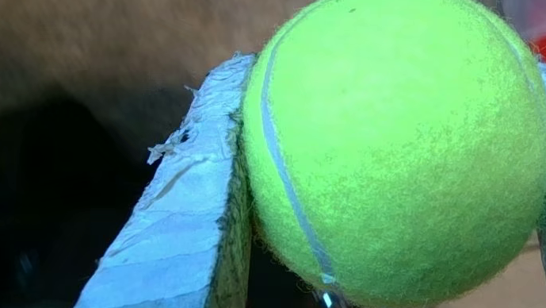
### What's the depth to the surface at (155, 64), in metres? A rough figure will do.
0.50m.

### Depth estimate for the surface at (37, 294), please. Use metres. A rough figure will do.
0.34m.

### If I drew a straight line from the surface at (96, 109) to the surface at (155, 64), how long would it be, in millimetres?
94mm.

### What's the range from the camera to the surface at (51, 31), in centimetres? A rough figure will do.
48cm.

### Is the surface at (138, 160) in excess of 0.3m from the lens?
Yep.

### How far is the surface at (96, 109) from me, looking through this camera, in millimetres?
551mm.

